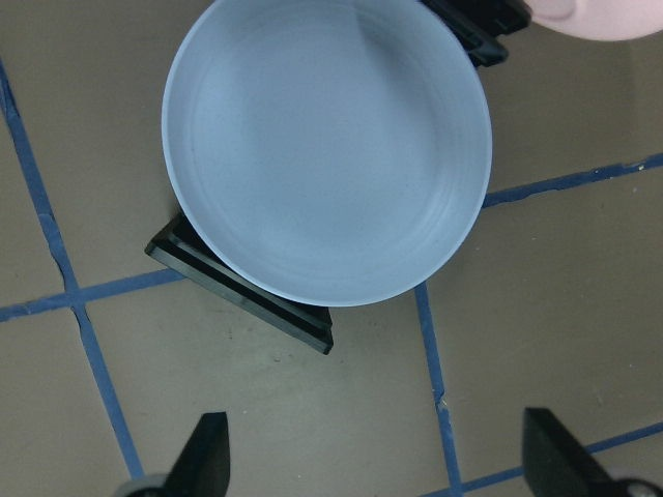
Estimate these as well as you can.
> please estimate depth for the surface at column 601, row 35
Use inches.
9.6
> Which is closer: the surface at column 190, row 80, the surface at column 338, row 397?
surface at column 190, row 80
> Assess if the surface at column 414, row 301 is at a larger distance from the camera than the surface at column 306, row 49. Yes or no?
yes
> From where this photo was taken, how far away is the surface at column 587, row 157, in inches?
14.6
> Could you check if the surface at column 120, row 214 is closer to the camera than 9 inches? Yes or no?
no
> How far would I have to move to get from the surface at column 338, row 397 to the surface at column 414, row 301 in a straight line, in inches?
3.8
